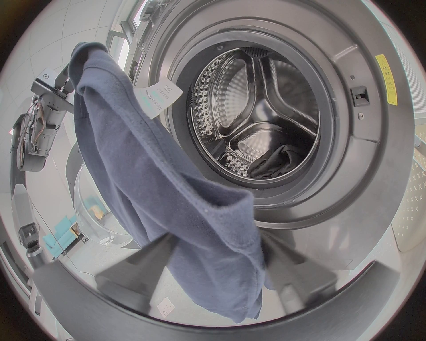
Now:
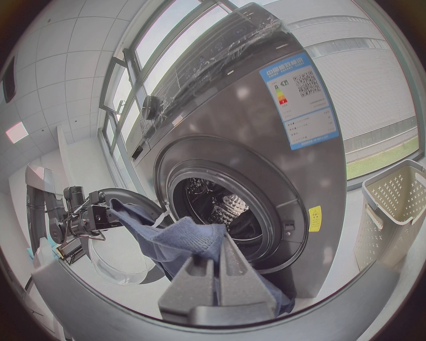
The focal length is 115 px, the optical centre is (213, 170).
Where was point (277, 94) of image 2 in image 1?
out of view
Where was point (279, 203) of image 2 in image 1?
[335, 53]
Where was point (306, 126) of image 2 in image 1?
out of view
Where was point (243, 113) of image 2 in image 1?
out of view
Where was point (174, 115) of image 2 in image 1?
out of view
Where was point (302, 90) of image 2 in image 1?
out of view
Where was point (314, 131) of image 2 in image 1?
out of view
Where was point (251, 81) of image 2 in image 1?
out of view
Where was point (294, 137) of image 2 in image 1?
out of view
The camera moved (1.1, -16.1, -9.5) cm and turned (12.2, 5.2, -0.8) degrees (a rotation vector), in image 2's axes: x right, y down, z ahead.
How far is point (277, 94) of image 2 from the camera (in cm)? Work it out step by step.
Match in image 1: out of view, so can't triangulate
Estimated depth ≈ 11.3 cm
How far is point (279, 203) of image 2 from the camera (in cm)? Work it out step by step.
Match in image 1: (335, 53)
Lens distortion: too large to triangulate
Estimated depth ≈ 17.2 cm
